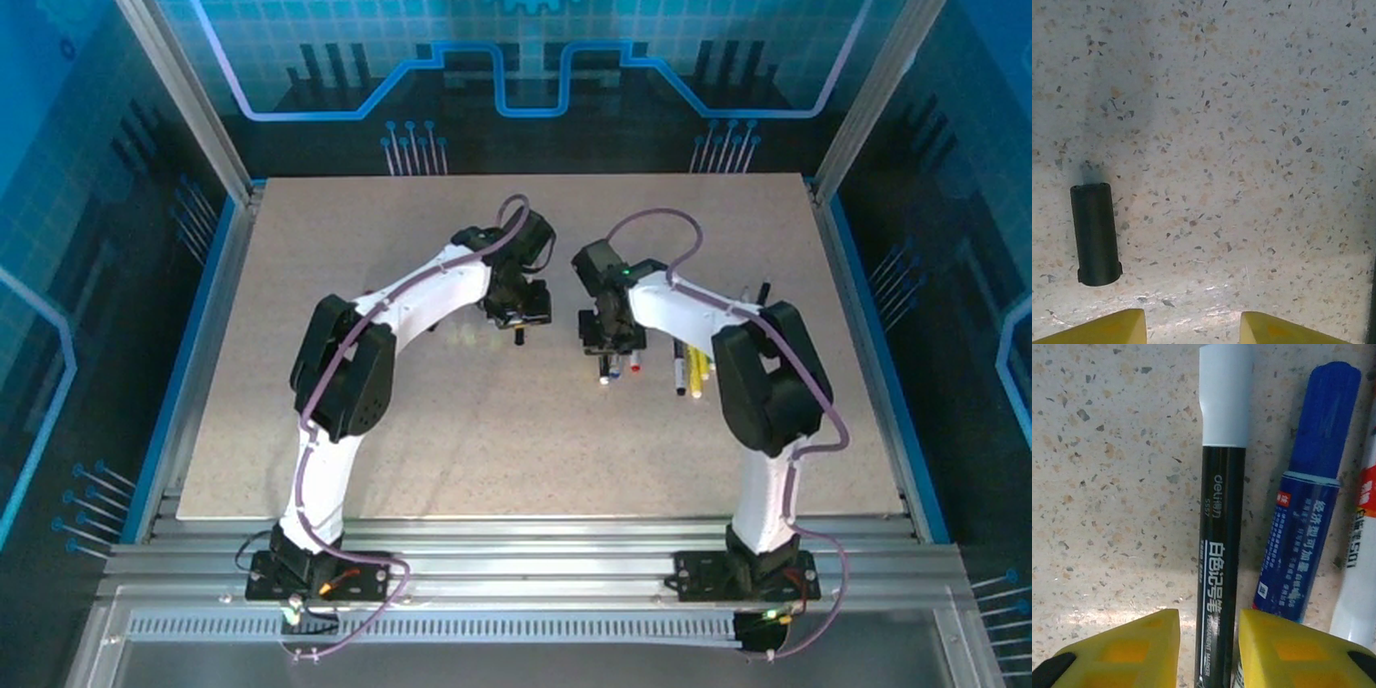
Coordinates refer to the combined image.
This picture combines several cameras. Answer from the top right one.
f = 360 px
### Please say if the loose black pen cap near (1095,234) is on the left or right of the tool.
left

### What advance is still needed to bring the fingertips level with the loose black pen cap near (1095,234) in m? Round it. Digits only.
0.04

